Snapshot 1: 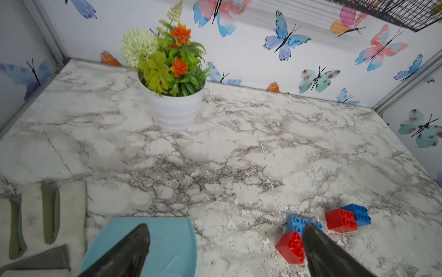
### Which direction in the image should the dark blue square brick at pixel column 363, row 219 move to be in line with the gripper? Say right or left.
Left.

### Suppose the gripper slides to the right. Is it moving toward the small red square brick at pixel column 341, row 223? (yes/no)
Yes.

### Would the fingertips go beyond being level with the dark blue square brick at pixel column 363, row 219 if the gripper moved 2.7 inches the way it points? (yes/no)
No.

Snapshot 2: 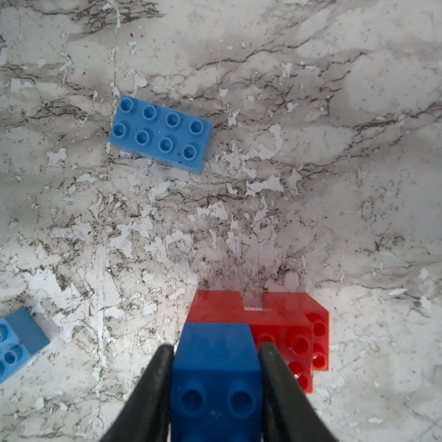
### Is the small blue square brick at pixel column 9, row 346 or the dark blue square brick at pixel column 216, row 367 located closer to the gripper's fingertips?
The dark blue square brick.

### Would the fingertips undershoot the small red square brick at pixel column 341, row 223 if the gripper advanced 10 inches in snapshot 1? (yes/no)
No.

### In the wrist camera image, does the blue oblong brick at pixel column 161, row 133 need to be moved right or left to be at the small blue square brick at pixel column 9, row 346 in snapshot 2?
Left.

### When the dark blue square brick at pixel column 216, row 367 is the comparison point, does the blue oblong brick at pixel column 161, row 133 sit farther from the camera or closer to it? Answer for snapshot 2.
Farther.

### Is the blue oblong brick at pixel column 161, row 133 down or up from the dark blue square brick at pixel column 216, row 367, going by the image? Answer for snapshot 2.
Up.

